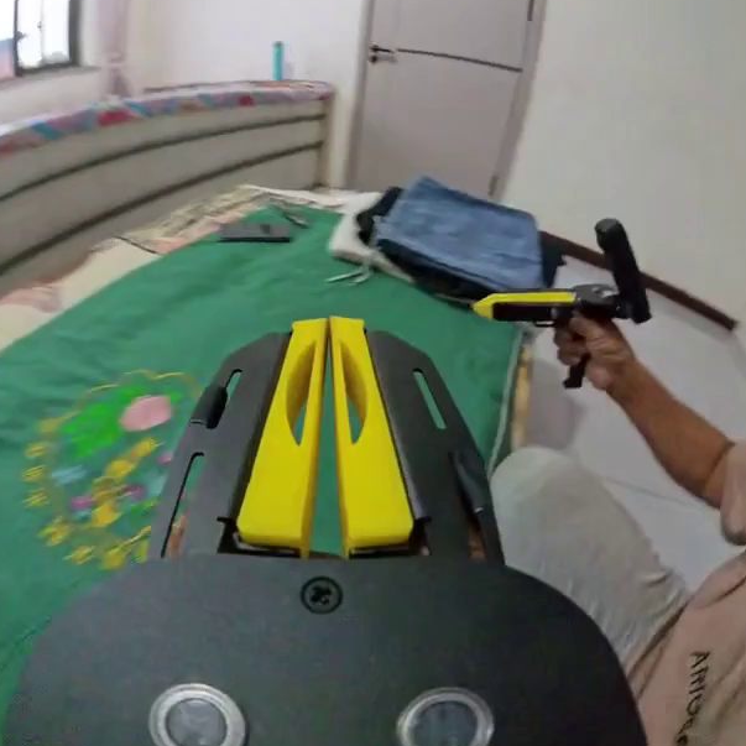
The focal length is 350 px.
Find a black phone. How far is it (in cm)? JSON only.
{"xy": [236, 233], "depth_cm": 85.8}
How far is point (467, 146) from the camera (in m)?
2.126
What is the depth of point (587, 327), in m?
0.309
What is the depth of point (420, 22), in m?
1.738
